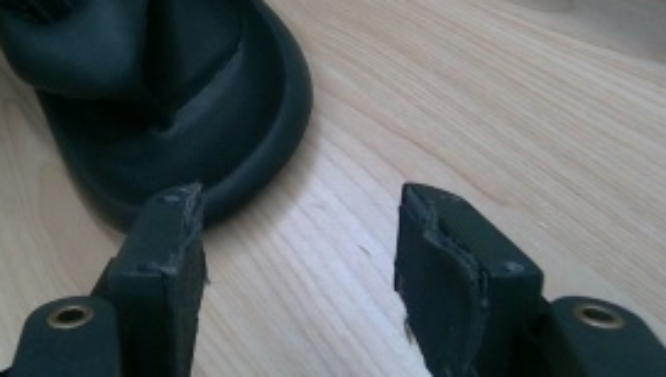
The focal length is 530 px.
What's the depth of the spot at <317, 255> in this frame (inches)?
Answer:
about 7.4 inches
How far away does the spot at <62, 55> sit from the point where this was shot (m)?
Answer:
about 0.187 metres
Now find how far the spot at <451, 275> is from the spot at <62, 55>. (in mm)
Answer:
about 168 millimetres
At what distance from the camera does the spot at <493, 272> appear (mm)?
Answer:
about 78 millimetres
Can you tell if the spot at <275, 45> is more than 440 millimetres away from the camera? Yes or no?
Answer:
no
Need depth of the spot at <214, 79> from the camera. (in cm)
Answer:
about 22.8 centimetres
